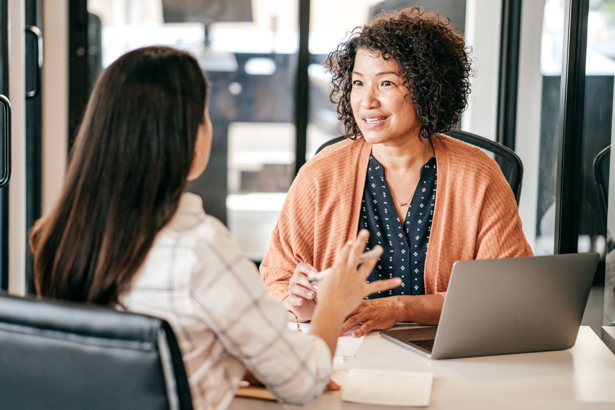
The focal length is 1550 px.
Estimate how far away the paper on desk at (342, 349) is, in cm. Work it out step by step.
Opposite edges: (287, 324), (362, 342)
Physical size ~ 14.0 cm
Size in the image = sqrt((362 - 287)**2 + (342 - 324)**2) = 77 px
Depth = focal length * physical size / size in the image = 1550 * 14.0 / 77 = 281.8 cm
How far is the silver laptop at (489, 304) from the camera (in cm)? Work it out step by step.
Opposite edges: (379, 332), (581, 319)
Physical size ~ 35.7 cm
Size in the image = sqrt((581 - 379)**2 + (332 - 319)**2) = 202 px
Depth = focal length * physical size / size in the image = 1550 * 35.7 / 202 = 273.9 cm
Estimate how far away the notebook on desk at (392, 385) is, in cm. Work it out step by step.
Opposite edges: (343, 387), (431, 391)
Physical size ~ 14.9 cm
Size in the image = sqrt((431 - 343)**2 + (391 - 387)**2) = 88 px
Depth = focal length * physical size / size in the image = 1550 * 14.9 / 88 = 262.4 cm
